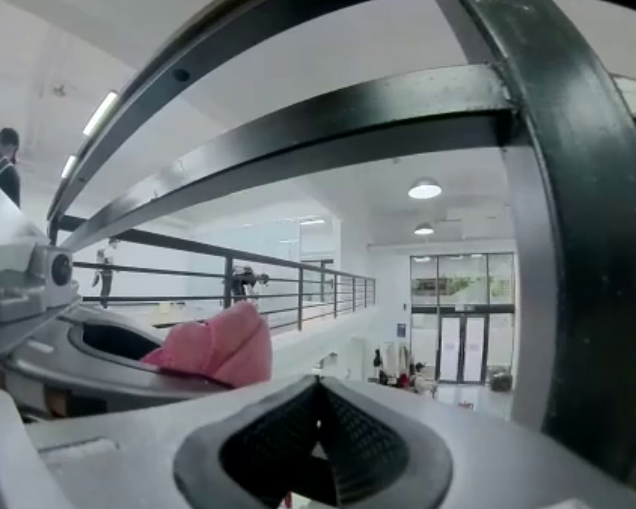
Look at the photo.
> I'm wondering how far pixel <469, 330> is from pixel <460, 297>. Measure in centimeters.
108.4 cm
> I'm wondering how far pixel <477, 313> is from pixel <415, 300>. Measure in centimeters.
200.7 cm
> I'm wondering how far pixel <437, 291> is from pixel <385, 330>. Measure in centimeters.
208.1 cm
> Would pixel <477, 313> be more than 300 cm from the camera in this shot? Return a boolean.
True
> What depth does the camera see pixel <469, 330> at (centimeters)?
607.5 cm
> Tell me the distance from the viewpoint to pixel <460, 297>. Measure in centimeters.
633.9 cm
